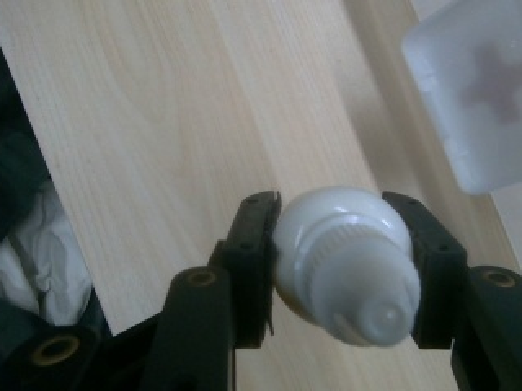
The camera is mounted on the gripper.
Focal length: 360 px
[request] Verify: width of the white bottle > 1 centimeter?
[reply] yes
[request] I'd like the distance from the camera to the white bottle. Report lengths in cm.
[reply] 6.6
